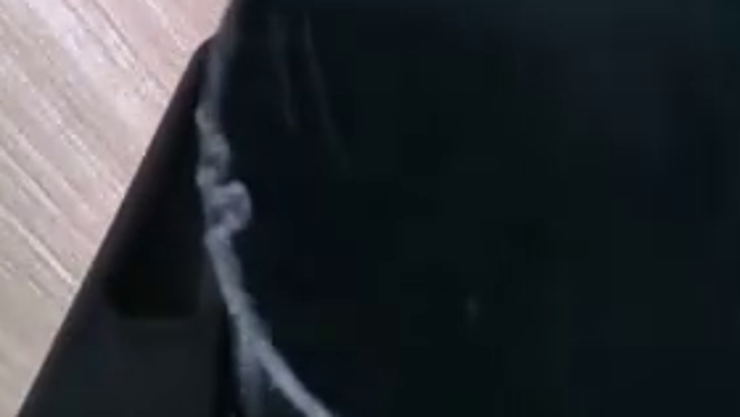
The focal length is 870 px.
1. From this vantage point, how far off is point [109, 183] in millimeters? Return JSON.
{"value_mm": 316}
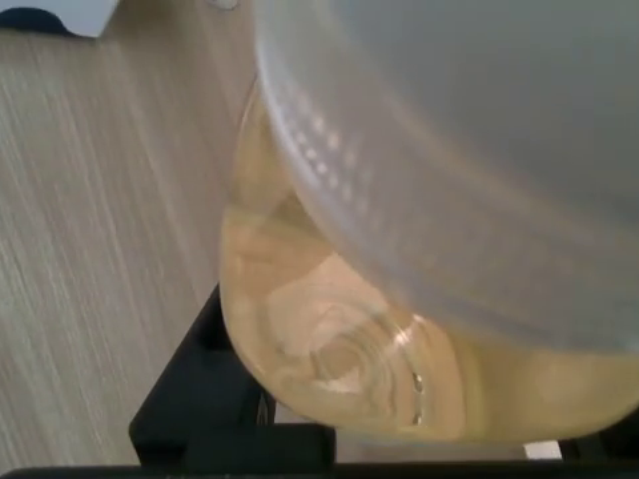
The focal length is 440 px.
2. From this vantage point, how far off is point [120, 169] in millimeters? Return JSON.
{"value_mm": 392}
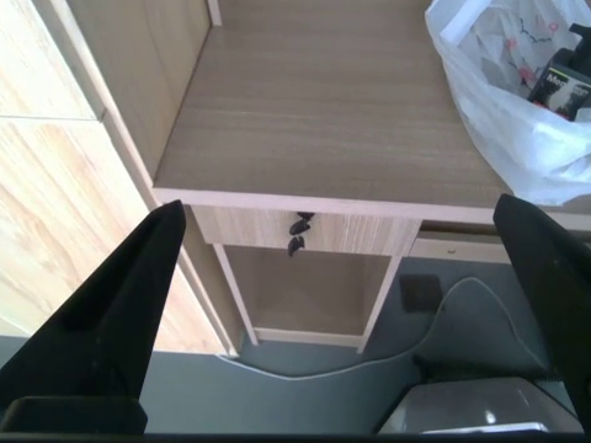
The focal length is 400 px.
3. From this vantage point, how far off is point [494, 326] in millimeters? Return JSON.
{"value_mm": 1093}
